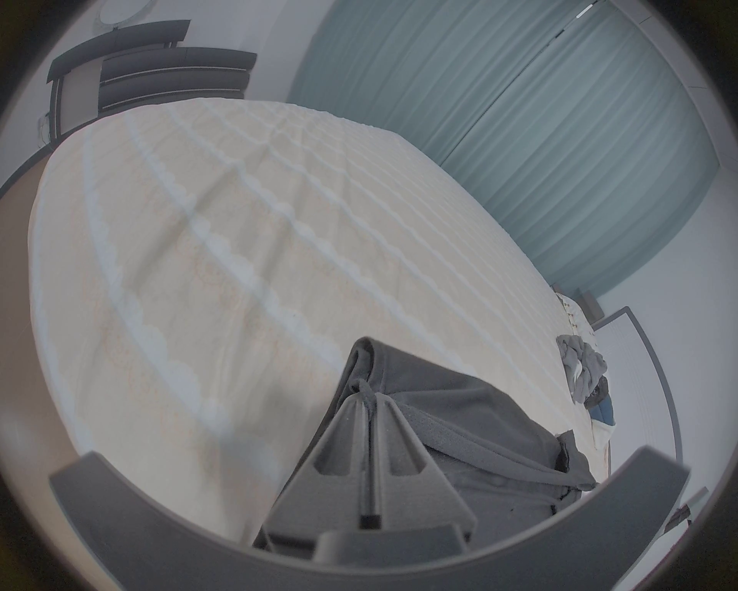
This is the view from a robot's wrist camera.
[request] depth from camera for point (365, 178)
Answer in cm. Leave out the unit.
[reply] 31.8
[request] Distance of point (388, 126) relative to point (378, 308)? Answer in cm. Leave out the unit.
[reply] 175.1
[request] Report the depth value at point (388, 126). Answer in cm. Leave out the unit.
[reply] 127.6
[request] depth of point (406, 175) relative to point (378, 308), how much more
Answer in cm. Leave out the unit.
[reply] 29.0
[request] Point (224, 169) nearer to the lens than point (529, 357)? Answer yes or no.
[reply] Yes.
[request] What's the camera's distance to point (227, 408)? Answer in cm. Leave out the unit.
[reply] 8.4
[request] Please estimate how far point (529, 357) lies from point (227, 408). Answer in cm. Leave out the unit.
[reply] 43.9
